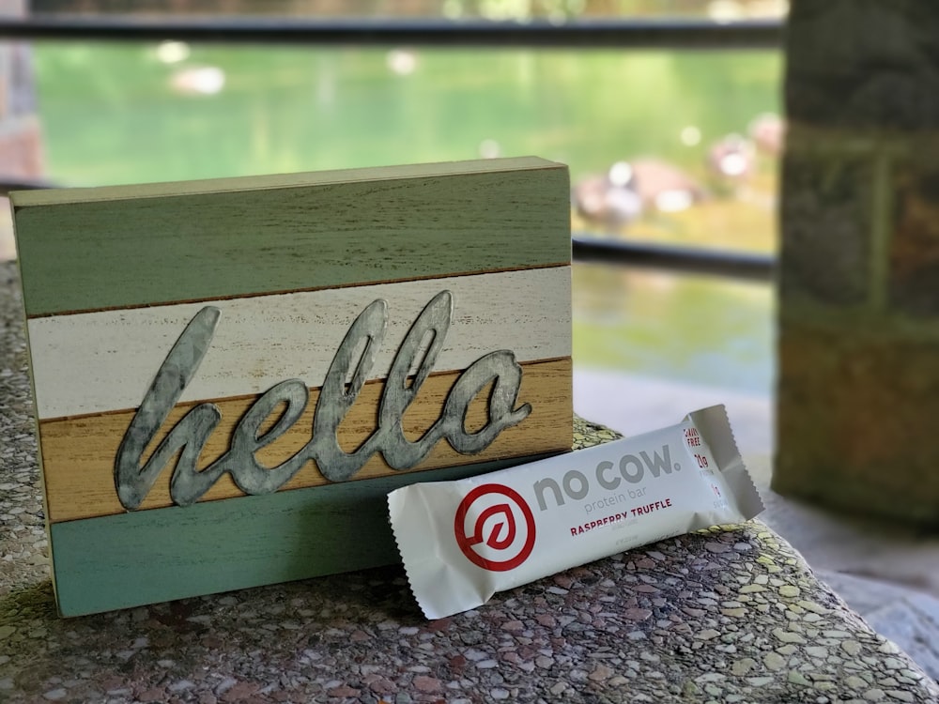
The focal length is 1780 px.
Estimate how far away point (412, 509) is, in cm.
80.5
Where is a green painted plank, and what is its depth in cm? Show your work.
Location: (286, 233)
Opposite edges: (20, 255), (568, 210)
Span in the image = √((568 − 20)² + (255 − 210)²) = 550 px
Real span ≈ 24.1 cm
Distance = focal length × real span ÷ span in the image = 1780 × 24.1 ÷ 550 = 78.0 cm
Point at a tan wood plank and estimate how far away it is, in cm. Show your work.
Location: (104, 433)
Opposite edges: (44, 470), (570, 406)
Span in the image = √((570 − 44)² + (470 − 406)²) = 530 px
Real span ≈ 23.8 cm
Distance = focal length × real span ÷ span in the image = 1780 × 23.8 ÷ 530 = 79.9 cm
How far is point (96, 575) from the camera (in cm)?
78.8
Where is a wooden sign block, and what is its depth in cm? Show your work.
Location: (282, 364)
Opposite edges: (41, 451), (567, 263)
Span in the image = √((567 − 41)² + (451 − 263)²) = 559 px
Real span ≈ 24.9 cm
Distance = focal length × real span ÷ span in the image = 1780 × 24.9 ÷ 559 = 79.3 cm
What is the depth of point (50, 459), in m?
0.770
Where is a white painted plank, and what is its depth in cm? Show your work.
Location: (286, 338)
Opposite edges: (35, 368), (568, 304)
Span in the image = √((568 − 35)² + (368 − 304)²) = 537 px
Real span ≈ 23.8 cm
Distance = focal length × real span ÷ span in the image = 1780 × 23.8 ÷ 537 = 78.9 cm
